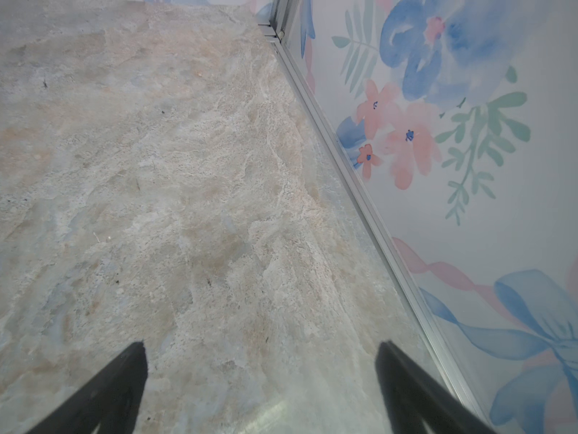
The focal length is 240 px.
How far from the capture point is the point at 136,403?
0.261ft

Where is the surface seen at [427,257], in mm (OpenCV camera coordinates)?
(172, 48, 329)

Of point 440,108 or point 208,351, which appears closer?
point 208,351

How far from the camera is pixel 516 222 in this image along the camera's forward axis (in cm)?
24.9

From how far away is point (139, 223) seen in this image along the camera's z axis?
0.726ft

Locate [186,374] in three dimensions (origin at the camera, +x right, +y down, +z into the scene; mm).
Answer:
(-84, 119, 188)

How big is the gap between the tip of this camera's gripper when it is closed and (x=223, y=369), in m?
0.133

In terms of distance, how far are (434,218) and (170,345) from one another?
1.021 feet

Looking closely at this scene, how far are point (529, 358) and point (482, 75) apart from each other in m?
0.255

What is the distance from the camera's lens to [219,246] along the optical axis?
238mm

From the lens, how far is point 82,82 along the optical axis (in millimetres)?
262

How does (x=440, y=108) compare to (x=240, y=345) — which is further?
(x=440, y=108)

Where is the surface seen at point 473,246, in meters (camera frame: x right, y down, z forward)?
(0.193, 0.030, 0.283)

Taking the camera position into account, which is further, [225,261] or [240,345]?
[225,261]

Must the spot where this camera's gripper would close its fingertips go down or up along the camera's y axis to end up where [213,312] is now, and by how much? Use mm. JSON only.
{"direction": "down", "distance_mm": 30}

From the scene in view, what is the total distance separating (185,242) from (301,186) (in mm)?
148

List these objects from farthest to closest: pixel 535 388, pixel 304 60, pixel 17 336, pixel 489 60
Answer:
pixel 304 60, pixel 535 388, pixel 489 60, pixel 17 336

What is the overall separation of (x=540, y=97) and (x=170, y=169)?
33.3 cm

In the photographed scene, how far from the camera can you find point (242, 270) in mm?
237

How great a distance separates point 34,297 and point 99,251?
2.13 inches

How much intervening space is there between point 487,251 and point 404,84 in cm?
19.6

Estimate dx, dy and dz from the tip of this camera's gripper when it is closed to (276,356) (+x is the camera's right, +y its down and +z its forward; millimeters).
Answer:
(-1, 66, 123)

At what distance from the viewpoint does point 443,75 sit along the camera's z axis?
27.2cm

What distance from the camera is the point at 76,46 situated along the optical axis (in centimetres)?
27.9

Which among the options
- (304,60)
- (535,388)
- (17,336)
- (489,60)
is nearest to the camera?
(17,336)

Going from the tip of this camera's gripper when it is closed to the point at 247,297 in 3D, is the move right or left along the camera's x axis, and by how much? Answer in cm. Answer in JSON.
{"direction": "left", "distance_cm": 2.9}

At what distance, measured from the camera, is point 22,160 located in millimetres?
207
